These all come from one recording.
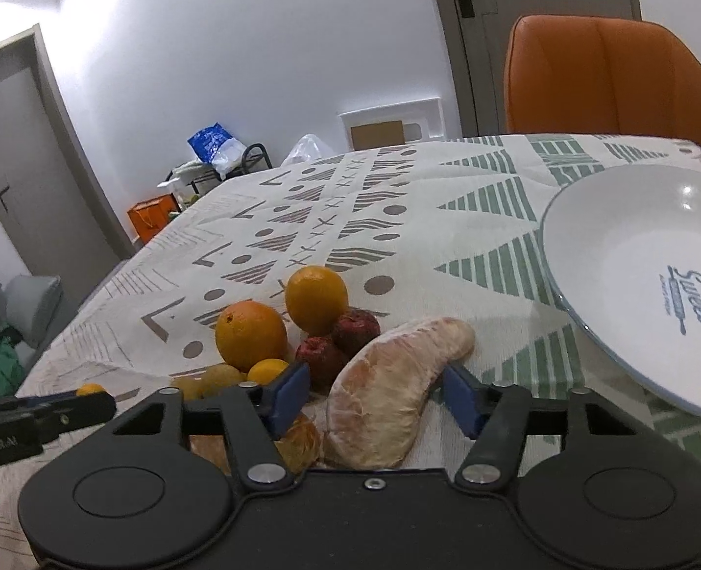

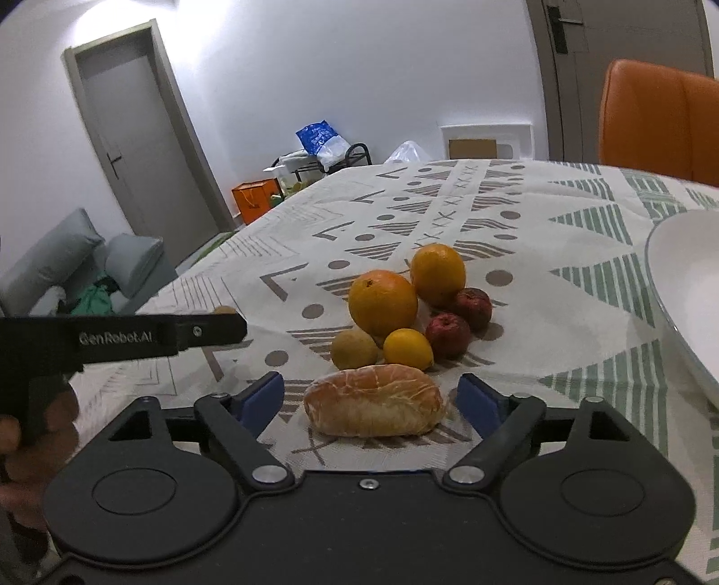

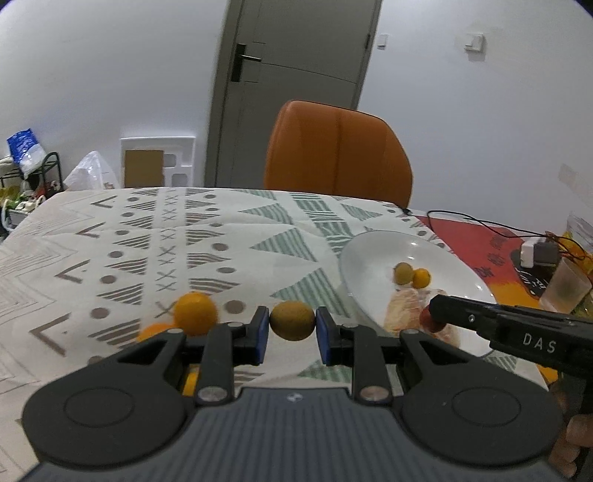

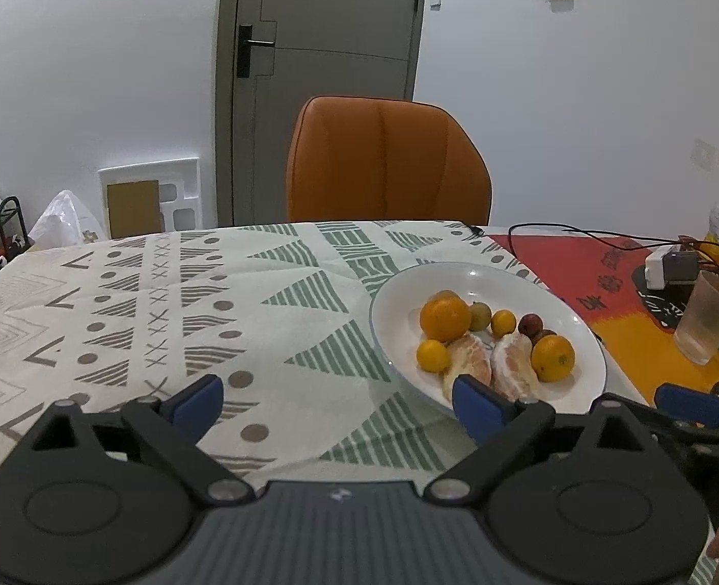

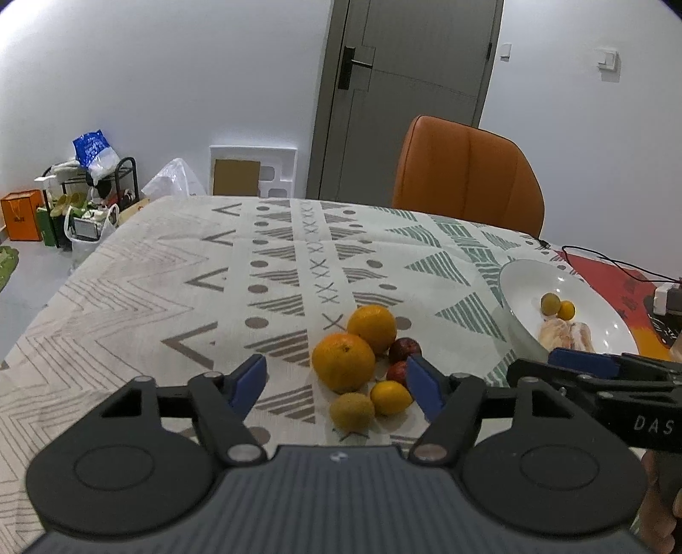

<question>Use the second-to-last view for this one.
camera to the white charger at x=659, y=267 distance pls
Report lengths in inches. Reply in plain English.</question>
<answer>The white charger at x=659, y=267 sits 18.6 inches from the camera.</answer>
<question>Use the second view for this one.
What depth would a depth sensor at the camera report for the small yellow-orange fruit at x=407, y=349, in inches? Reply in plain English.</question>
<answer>The distance between the lens and the small yellow-orange fruit at x=407, y=349 is 6.7 inches.</answer>
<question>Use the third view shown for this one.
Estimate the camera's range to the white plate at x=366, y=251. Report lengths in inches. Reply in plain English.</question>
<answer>The z-distance from the camera to the white plate at x=366, y=251 is 12.7 inches.</answer>
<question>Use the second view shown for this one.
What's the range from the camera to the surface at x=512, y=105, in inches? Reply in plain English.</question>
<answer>The surface at x=512, y=105 has a depth from the camera of 49.8 inches.</answer>
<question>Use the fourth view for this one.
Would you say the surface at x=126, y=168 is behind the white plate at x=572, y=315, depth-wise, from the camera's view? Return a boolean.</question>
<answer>true</answer>
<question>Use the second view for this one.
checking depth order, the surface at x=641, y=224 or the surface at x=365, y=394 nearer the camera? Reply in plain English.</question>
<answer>Of the surface at x=641, y=224 and the surface at x=365, y=394, the one in front from the camera's view is the surface at x=365, y=394.</answer>
